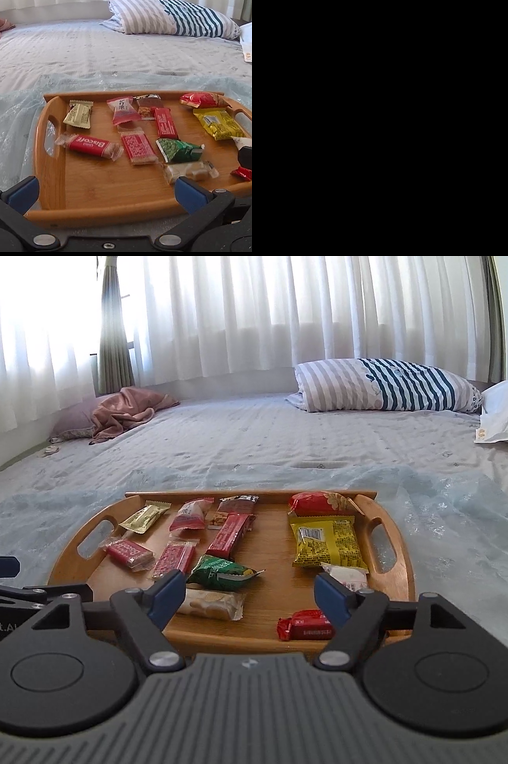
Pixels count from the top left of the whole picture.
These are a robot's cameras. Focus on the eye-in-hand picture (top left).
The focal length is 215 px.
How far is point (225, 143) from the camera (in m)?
0.306
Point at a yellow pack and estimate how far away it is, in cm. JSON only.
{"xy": [219, 123], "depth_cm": 33.0}
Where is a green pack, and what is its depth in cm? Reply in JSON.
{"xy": [179, 149], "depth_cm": 25.5}
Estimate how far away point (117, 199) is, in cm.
22.5
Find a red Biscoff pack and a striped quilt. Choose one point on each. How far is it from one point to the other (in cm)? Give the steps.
Red Biscoff pack: pixel (88, 145), depth ≈ 27.9 cm
Striped quilt: pixel (170, 17), depth ≈ 109.5 cm
Difference in the image plane ≈ 75.8 cm
Depth difference = 109.5 − 27.9 = 81.6 cm
Total distance = √(difference in the image plane² + depth difference²) = √(75.8² + 81.6²) = 111.4 cm
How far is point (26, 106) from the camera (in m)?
0.357
